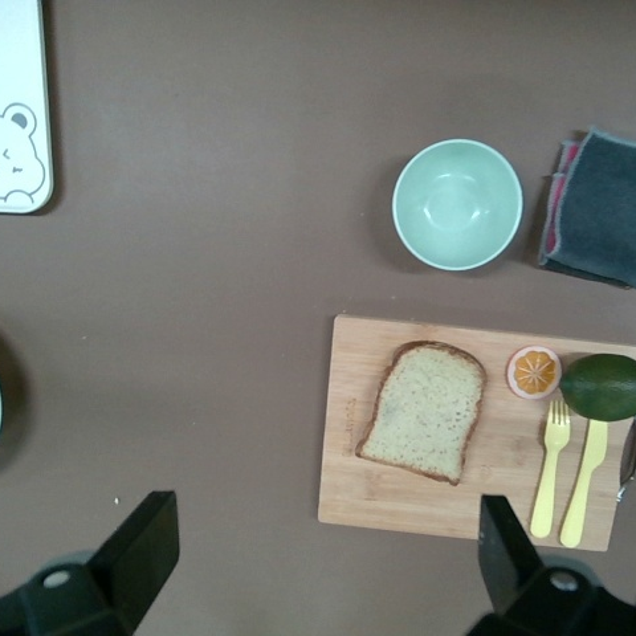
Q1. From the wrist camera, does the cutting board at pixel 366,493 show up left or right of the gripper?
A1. right

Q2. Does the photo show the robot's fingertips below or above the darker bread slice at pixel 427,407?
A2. below

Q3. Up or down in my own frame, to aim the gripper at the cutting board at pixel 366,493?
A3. down

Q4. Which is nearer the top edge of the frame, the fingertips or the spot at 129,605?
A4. the fingertips

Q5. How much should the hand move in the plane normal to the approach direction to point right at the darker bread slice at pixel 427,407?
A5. right by 76 millimetres and down by 72 millimetres

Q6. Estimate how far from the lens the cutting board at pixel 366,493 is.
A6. 577 millimetres

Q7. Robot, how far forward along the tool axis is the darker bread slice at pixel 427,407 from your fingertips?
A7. 359 millimetres

